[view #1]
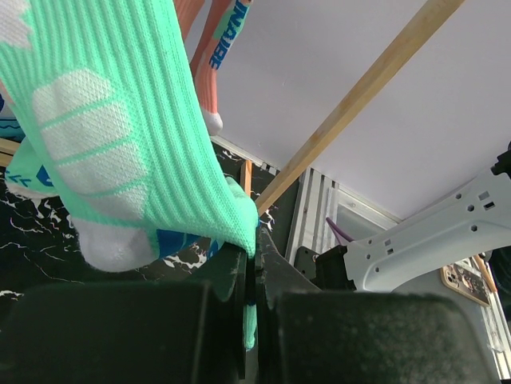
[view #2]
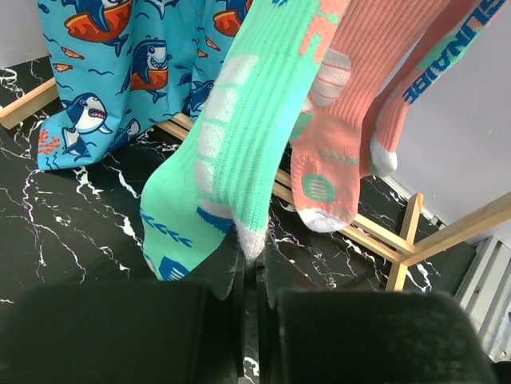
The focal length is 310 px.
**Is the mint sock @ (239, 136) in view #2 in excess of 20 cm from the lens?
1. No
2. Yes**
1

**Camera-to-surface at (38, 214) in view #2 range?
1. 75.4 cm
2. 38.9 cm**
2

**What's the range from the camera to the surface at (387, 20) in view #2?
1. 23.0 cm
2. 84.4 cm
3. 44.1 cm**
1

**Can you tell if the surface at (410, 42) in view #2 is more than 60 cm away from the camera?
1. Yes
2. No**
2

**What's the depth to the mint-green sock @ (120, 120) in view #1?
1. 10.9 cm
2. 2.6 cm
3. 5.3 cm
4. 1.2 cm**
1

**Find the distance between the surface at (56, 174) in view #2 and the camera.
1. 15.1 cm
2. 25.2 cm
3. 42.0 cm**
3

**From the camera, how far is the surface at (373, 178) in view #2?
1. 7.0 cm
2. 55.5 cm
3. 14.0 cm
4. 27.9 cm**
2

